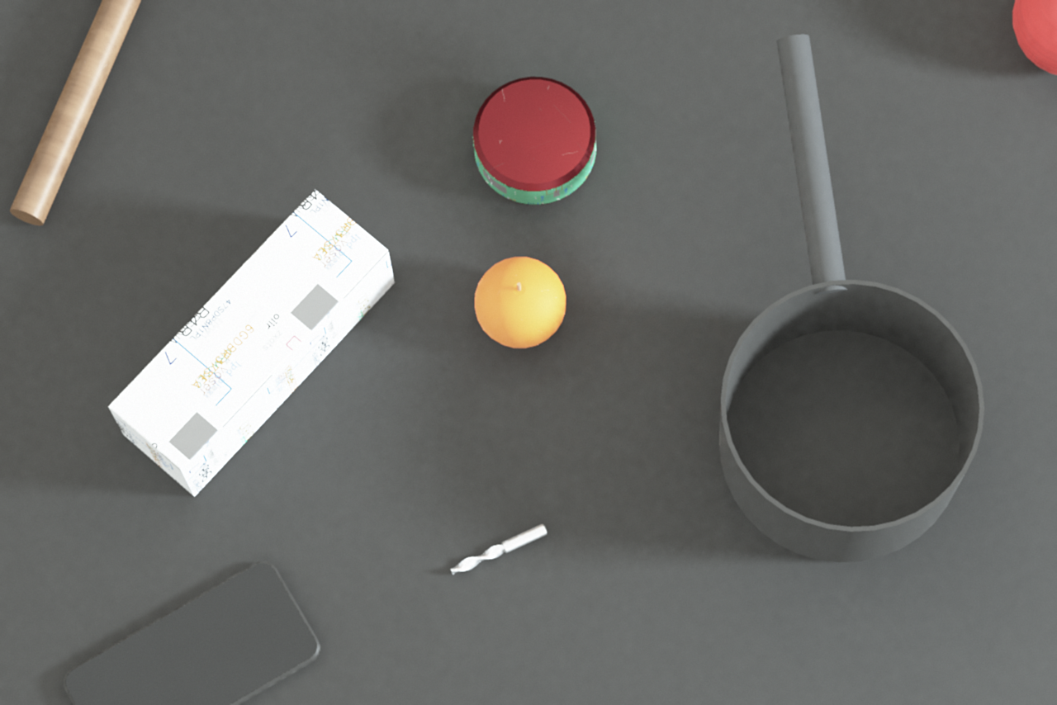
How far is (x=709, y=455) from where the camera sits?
2.049 metres

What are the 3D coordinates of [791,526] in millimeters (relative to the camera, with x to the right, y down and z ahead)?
(171, 113, 1965)

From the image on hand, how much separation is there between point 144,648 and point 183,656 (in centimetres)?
2.7

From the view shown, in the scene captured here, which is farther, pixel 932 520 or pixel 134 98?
pixel 134 98

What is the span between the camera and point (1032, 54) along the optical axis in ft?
6.851

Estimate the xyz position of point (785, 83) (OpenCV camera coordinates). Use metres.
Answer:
(0.170, -0.178, 2.006)

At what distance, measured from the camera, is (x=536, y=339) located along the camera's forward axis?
2.040m

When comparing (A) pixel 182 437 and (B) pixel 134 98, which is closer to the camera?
(A) pixel 182 437

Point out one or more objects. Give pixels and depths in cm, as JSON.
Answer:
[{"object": "box", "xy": [253, 343], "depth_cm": 200.7}, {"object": "pot", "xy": [843, 387], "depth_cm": 205.7}]

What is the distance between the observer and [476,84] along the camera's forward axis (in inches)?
84.01

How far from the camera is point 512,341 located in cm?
203.9

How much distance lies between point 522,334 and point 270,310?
6.66 inches

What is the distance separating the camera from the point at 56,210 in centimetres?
211.2

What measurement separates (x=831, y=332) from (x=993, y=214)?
0.471 ft

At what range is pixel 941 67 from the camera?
2.130 meters

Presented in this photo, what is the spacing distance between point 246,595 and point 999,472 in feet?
1.681

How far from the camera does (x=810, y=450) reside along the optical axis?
6.707 ft
